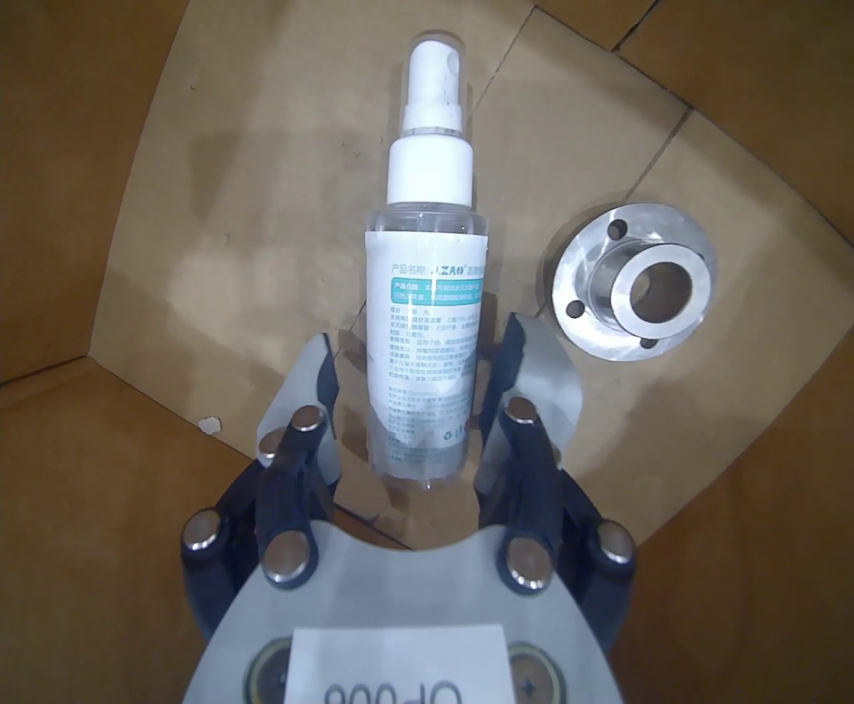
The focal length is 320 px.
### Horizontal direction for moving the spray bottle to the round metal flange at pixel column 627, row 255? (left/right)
Right

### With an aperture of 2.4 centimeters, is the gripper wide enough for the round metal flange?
No

